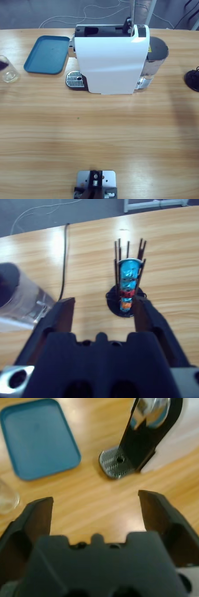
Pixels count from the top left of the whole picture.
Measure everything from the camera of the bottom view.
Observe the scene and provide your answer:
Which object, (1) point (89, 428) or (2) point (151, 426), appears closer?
(2) point (151, 426)

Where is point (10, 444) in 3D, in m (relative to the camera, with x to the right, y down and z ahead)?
(-0.232, -0.137, 0.344)

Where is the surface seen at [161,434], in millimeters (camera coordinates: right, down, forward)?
(104, -106, 235)

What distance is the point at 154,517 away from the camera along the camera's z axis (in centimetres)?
9.8

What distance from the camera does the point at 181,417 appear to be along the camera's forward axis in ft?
0.645

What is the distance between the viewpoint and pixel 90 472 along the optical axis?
1.163 feet

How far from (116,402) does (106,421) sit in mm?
84

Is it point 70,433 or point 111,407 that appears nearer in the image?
point 70,433

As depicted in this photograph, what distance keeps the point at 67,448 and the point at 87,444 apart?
0.187 feet

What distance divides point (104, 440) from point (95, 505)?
0.196 metres

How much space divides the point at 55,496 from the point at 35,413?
0.835ft

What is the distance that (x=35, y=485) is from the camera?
32.3cm

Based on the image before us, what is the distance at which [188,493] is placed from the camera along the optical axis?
37.6 cm

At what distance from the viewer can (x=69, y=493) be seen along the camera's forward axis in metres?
0.328

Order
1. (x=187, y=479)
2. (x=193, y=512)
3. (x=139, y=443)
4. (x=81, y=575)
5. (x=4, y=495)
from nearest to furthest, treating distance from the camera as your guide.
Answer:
(x=81, y=575)
(x=4, y=495)
(x=139, y=443)
(x=193, y=512)
(x=187, y=479)

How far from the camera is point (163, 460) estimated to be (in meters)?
0.345

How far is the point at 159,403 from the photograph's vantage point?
0.202 m
